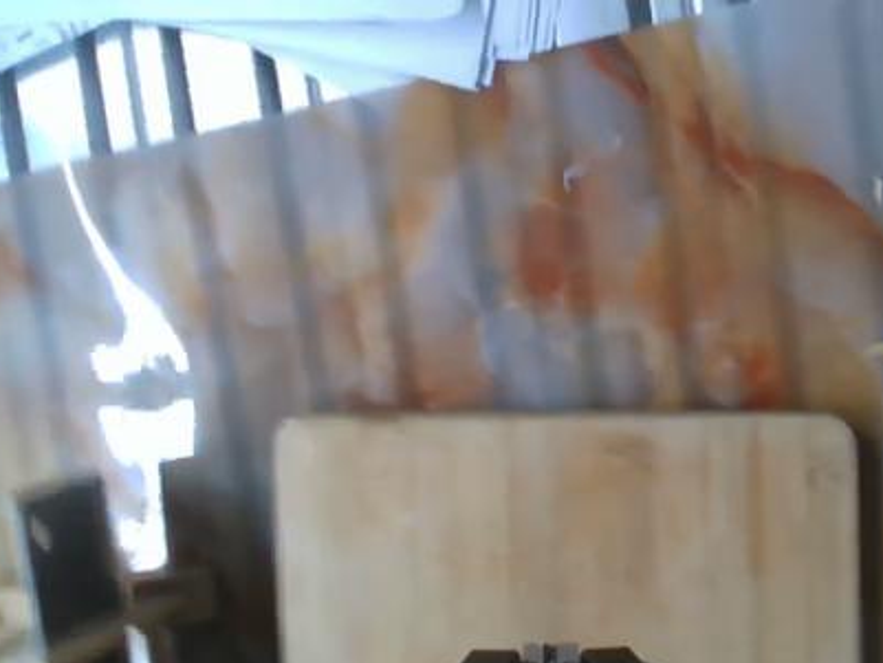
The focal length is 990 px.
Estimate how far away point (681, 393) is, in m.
0.41
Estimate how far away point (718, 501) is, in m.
0.39
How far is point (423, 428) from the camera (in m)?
0.40
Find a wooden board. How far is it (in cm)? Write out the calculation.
Location: (648, 531)
Opposite edges: (280, 571), (856, 558)
Apparent size = √((856 - 280)² + (571 - 558)²) = 576 px
True size ≈ 23.4 cm
Depth = focal length · true size / apparent size = 990 · 23.4 / 576 = 40.2 cm
